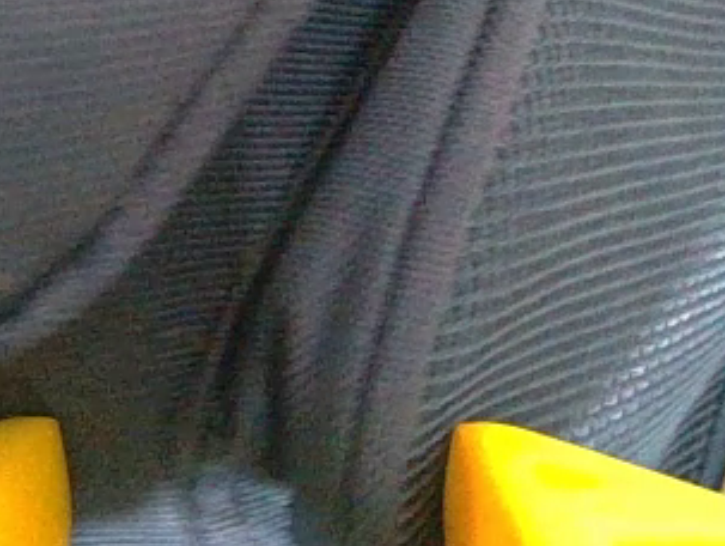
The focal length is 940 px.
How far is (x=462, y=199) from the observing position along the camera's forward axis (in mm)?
93

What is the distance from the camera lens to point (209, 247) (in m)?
0.09

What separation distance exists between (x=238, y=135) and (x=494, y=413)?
0.04 meters

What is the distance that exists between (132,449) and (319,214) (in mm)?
30

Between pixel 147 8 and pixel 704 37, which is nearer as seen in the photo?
pixel 147 8

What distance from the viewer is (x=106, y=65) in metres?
0.07

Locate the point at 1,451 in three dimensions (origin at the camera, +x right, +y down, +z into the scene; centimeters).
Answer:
(-3.1, 1.5, 7.9)

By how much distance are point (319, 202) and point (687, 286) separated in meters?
0.06

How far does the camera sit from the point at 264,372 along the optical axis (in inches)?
3.74

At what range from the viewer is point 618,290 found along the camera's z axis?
11.6 centimetres

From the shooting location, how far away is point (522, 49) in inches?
3.83

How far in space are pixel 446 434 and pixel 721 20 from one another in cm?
7.1

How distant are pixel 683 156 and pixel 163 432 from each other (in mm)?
74

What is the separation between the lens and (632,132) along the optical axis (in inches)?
4.52

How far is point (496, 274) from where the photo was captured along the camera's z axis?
98 millimetres

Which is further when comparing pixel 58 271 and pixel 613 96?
pixel 613 96

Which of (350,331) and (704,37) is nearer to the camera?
(350,331)

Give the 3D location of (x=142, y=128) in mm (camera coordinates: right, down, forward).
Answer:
(-18, -12, 76)

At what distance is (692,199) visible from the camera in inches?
4.98

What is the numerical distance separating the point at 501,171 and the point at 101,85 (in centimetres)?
4.2

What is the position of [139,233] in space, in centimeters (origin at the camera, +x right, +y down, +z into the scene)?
(-1.9, -0.3, 8.0)
